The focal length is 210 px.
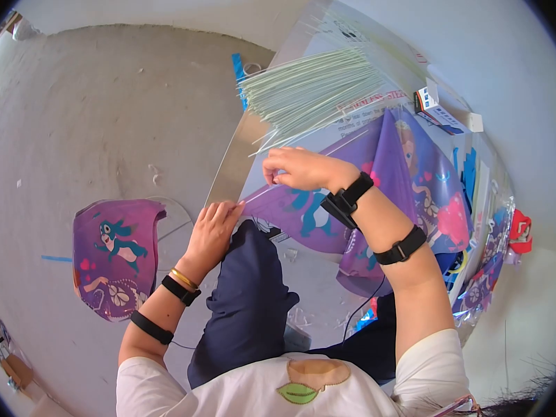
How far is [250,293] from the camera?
0.270 metres

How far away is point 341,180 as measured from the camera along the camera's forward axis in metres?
0.282

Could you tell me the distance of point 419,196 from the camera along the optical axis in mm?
532

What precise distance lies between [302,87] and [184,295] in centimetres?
49.4

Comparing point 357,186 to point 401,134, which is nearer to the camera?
point 357,186

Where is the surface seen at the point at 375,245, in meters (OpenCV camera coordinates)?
(0.137, 0.052, 0.276)

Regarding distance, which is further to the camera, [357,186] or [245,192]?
[245,192]

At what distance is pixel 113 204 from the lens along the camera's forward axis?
17.03 inches

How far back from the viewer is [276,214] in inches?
18.31

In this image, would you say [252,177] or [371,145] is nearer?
[252,177]

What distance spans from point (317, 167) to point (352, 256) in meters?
0.276

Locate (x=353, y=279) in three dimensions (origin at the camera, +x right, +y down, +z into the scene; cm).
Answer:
(19.2, 18.1, 50.1)

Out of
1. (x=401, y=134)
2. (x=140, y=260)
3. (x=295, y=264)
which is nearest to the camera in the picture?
(x=140, y=260)

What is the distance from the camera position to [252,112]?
434mm

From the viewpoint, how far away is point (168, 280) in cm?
32.2

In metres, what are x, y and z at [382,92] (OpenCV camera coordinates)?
(0.297, -0.324, 0.485)

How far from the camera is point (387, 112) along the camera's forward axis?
0.476 metres

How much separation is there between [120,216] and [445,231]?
916mm

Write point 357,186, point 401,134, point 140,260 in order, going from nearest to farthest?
point 357,186 → point 140,260 → point 401,134

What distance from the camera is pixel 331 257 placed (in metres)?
0.501

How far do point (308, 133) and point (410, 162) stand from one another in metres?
0.299

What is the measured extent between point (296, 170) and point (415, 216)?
415 mm

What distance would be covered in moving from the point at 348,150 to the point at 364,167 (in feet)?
0.189
